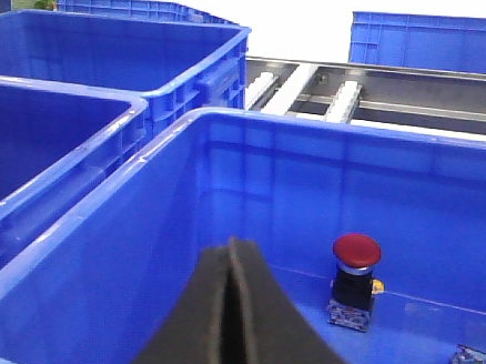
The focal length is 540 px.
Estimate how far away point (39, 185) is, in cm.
34.8
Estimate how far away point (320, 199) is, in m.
0.467
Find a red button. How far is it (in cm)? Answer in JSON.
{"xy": [355, 252], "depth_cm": 42.0}
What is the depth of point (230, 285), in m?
0.094
